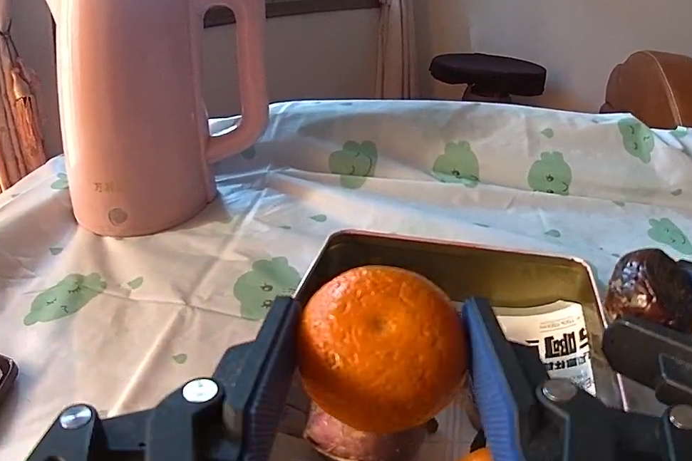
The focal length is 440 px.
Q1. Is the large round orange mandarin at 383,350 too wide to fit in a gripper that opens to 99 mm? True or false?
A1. false

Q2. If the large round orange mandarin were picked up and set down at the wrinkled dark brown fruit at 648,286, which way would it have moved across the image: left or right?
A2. right

